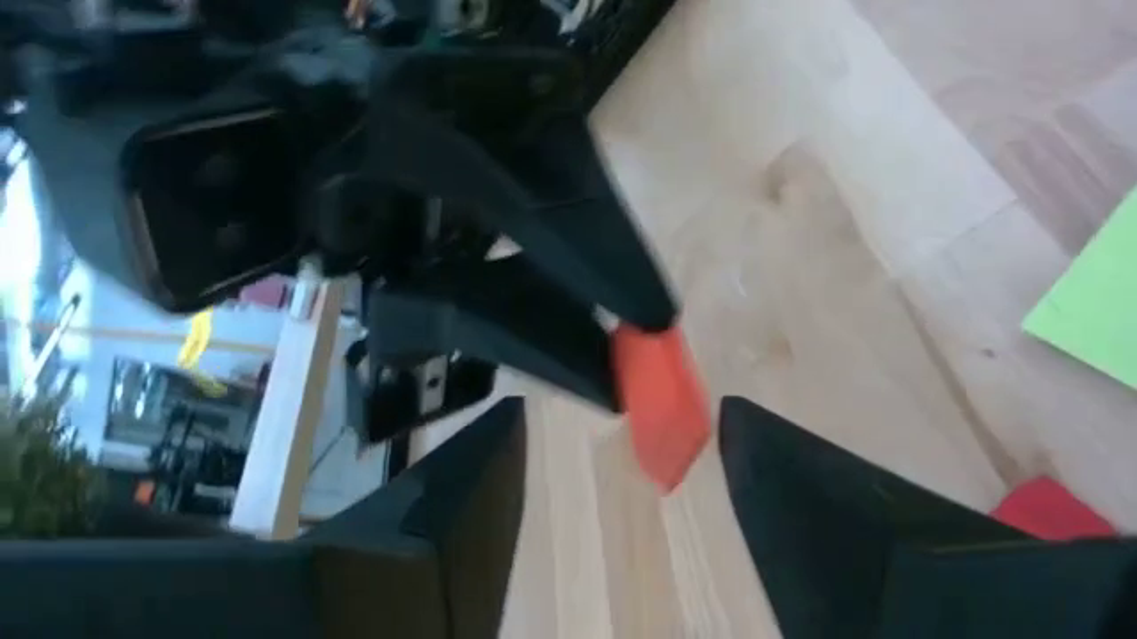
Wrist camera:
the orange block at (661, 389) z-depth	11.4 centimeters
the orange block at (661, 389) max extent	3.0 centimeters
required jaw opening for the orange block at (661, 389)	1.6 centimeters
